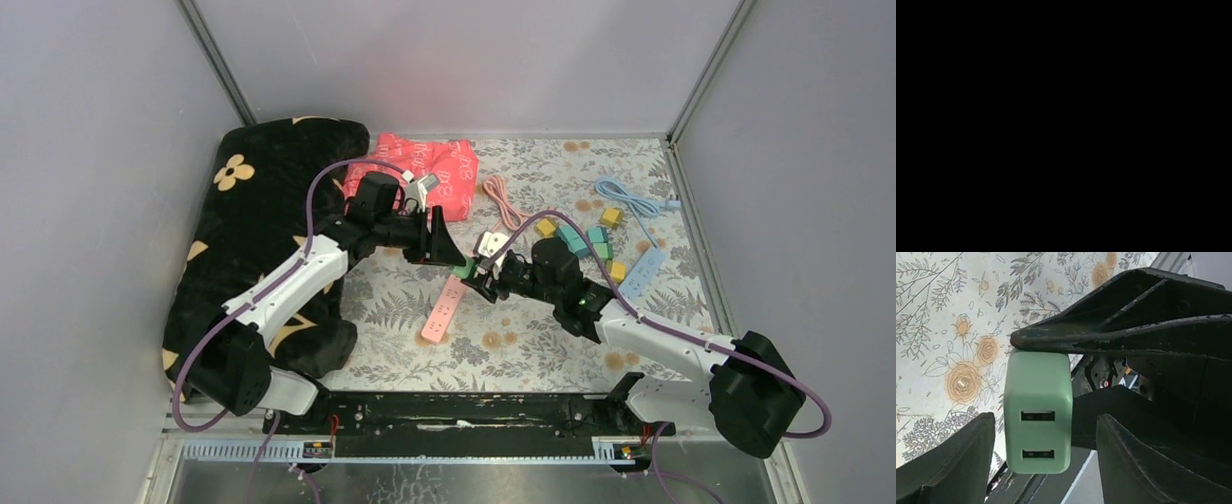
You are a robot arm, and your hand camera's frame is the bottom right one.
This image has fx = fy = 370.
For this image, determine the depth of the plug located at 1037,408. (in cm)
13.6 centimeters
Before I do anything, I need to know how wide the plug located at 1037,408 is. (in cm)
2.5 centimeters
